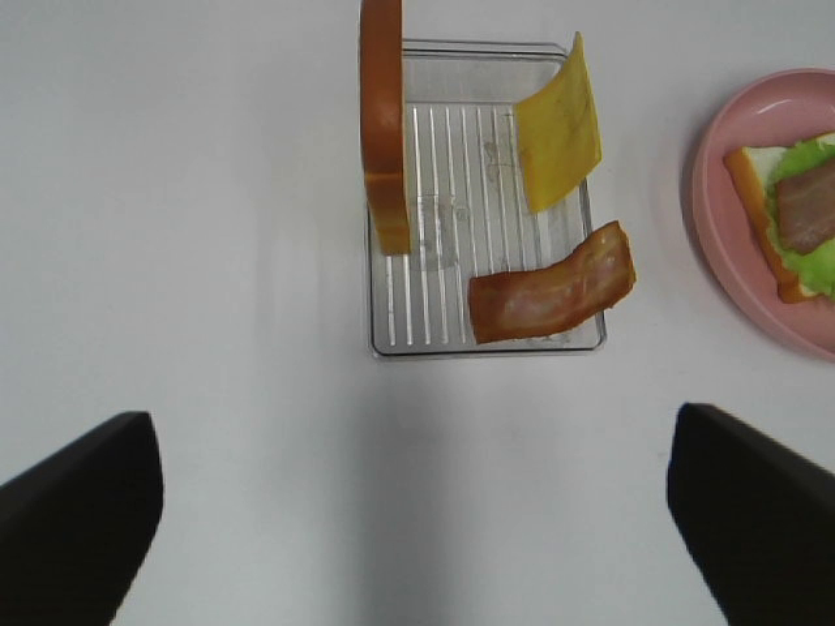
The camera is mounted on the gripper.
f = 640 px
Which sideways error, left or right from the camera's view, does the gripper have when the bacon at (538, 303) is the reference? left
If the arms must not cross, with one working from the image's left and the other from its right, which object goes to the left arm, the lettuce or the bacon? the bacon
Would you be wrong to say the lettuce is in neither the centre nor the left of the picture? no
